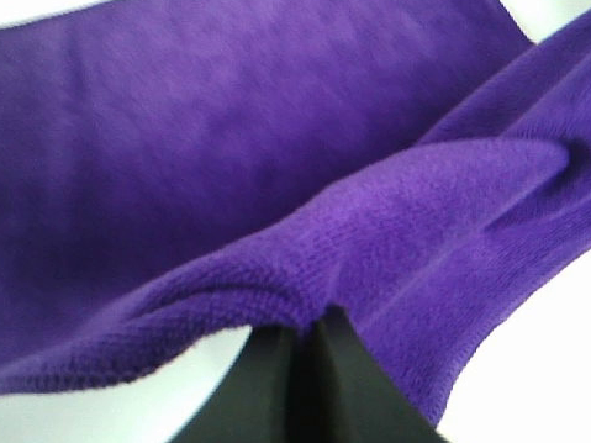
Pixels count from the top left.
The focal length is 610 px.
sensor-to-spot at x=447, y=46 distance: 32 cm
estimated depth of the cloth @ x=214, y=158: 26 cm
less depth (the spot at x=5, y=78 vs the spot at x=399, y=85): the spot at x=5, y=78
the spot at x=428, y=75 distance from lens: 31 cm
the spot at x=367, y=42 camera depth: 30 cm
